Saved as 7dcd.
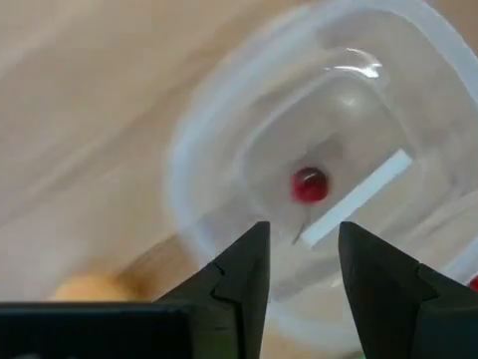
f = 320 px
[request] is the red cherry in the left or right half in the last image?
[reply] right
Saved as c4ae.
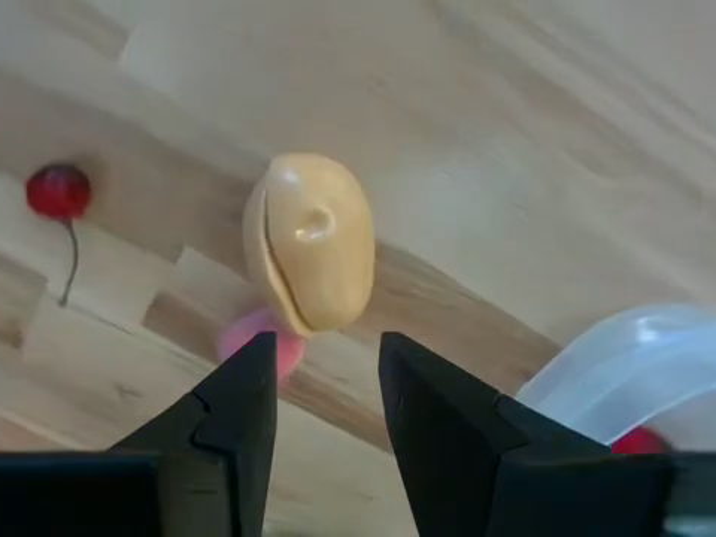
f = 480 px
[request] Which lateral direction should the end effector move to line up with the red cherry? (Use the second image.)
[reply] left
